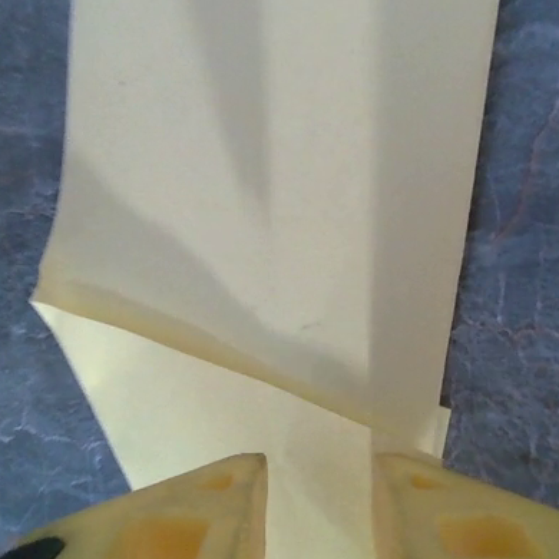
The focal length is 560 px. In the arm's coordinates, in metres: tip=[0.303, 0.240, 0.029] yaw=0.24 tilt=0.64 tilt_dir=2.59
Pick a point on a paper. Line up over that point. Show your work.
Paper: at (277, 88)
Spot straight below the gripper: (351, 458)
Error right in the picture ≈ -0.016 m
Error up in the picture ≈ 0.071 m
Picture right, in the arm's axes = (cos(yaw), sin(yaw)) = (cos(0.24), sin(0.24)) = (0.971, 0.238)
Picture up, in the arm's axes = (-sin(yaw), cos(yaw)) = (-0.238, 0.971)
Move = error right × picture right + error up × picture up = -0.016 × (0.971, 0.238) + 0.071 × (-0.238, 0.971) = (-0.032, 0.065) m
Goal = tip + move = (0.303, 0.240) + (-0.032, 0.065) = (0.271, 0.305) m
Distance to move = √((-0.032)² + 0.065²) = 0.072 m
Lined up to begin with (within 0.02 m)? 0.072 ≥ 0.02, so no
